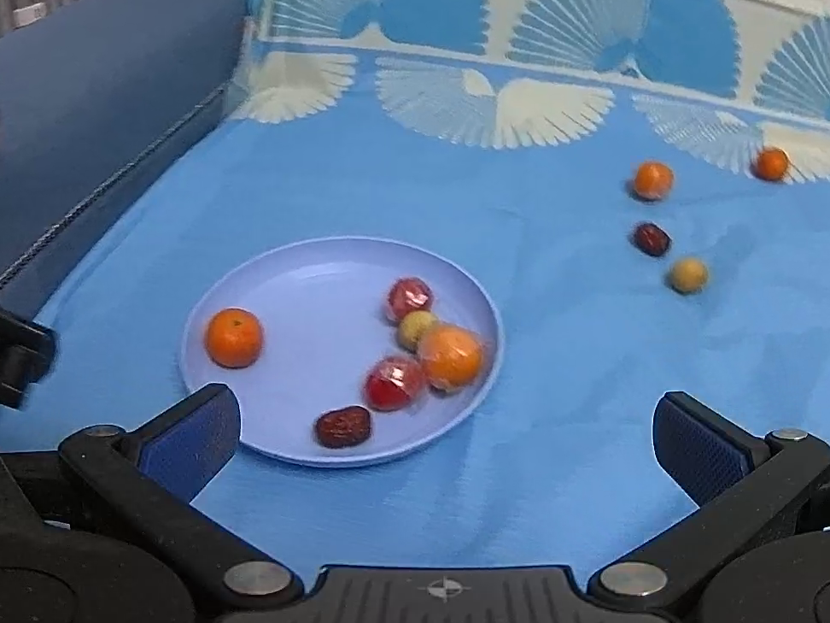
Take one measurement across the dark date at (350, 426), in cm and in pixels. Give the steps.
Actual size ≈ 3.2 cm
Edges: (313, 433), (371, 423)
Size in pixels = √((371 - 313)² + (433 - 423)²) = 59 px
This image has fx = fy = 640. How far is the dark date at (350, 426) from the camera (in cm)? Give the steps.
Depth = focal length · actual size / size in pixels = 640 · 3.2 / 59 = 34.7 cm
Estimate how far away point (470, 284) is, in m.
0.425
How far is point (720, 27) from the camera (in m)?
0.665
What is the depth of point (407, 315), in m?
0.401
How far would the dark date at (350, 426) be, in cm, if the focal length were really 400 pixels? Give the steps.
Depth = focal length · actual size / size in pixels = 400 · 3.2 / 59 = 21.7 cm
